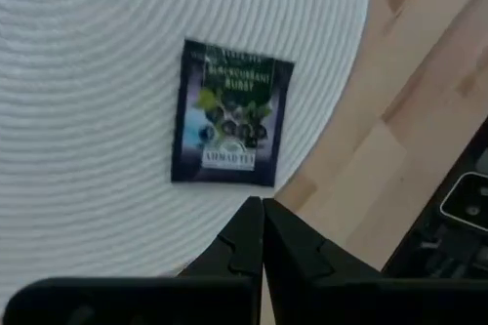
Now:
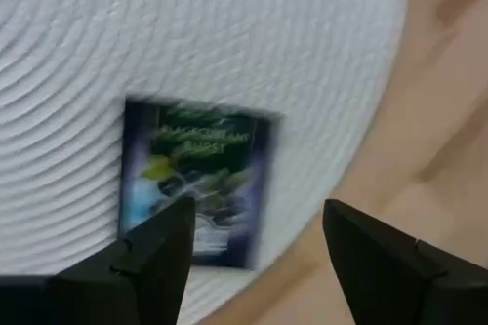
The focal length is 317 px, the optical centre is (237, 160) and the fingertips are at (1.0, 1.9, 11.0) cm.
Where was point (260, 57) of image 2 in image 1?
[276, 18]
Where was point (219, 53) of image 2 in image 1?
[249, 13]
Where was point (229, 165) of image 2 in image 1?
[256, 100]
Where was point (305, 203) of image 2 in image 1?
[308, 134]
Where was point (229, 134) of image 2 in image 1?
[255, 75]
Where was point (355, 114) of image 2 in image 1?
[340, 66]
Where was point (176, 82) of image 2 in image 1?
[219, 33]
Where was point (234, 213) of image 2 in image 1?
[259, 138]
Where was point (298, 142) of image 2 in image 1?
[302, 84]
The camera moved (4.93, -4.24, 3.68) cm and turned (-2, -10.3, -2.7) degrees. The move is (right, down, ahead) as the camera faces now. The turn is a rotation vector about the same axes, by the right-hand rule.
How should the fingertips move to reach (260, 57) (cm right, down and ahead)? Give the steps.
Match in image 1: (276, 18)
Lens distortion: small
With the camera's turn undone = (276, 18) rotated by (2, 10.3, 2.7) degrees = (344, 2)
Disparity in x = 344 − 260 = 84 px
Pixels from centre = 344 − 237 = 107 px
Depth = (focal length × move right − pixels from centre × move ahead) / disparity = (317 × 4.93 − 107 × 3.68) / 84 = (1562.81 − 393.76) / 84 = 1169.05 / 84 = 13.9 cm
Right of the camera = (x − centre x) × depth / focal length = (260 − 237) × 13.9 / 317 = 1.0 cm
Down from the camera = (y − centre y) × depth / focal length = (57 − 160) × 13.9 / 317 = -4.5 cm
Offset = (right, down, depth) − fingertips = (1.0, -4.5, 13.9) − (1.0, 1.9, 11.0) = (0.0, -6.4, 2.9) cm
If I closed now, would that point be between the fingertips? no
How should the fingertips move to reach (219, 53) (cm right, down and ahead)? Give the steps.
Match in image 1: (249, 13)
Lens distortion: small
With the camera's turn undone = (249, 13) rotated by (2, 10.3, 2.7) degrees = (315, -3)
Disparity in x = 315 − 219 = 96 px
Pixels from centre = 315 − 237 = 78 px
Depth = (focal length × move right − pixels from centre × move ahead) / disparity = (317 × 4.93 − 78 × 3.68) / 96 = (1562.81 − 287.04) / 96 = 1275.77 / 96 = 13.3 cm
Right of the camera = (x − centre x) × depth / focal length = (219 − 237) × 13.3 / 317 = -0.8 cm
Down from the camera = (y − centre y) × depth / focal length = (53 − 160) × 13.3 / 317 = -4.5 cm
Offset = (right, down, depth) − fingertips = (-0.8, -4.5, 13.3) − (1.0, 1.9, 11.0) = (-1.8, -6.4, 2.3) cm
If I closed now, would that point be between the fingertips? no
